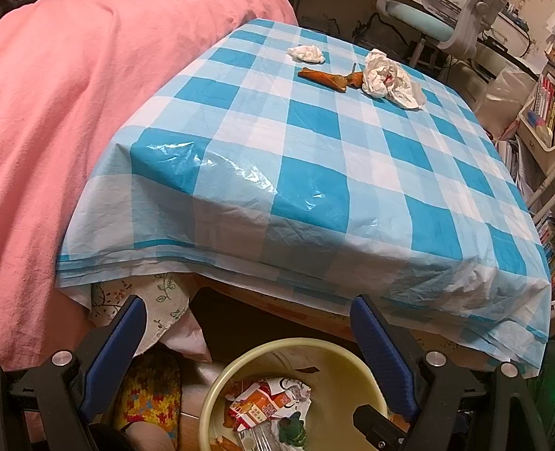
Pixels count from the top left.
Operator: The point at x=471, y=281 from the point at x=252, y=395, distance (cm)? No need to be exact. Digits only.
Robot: 37
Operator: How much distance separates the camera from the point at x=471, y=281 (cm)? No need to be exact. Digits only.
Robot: 22
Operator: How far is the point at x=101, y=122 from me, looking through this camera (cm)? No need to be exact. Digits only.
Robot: 21
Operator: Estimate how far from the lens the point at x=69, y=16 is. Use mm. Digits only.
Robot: 269
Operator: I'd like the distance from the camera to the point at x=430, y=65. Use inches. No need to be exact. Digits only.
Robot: 53
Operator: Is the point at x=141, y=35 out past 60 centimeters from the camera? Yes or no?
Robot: No.
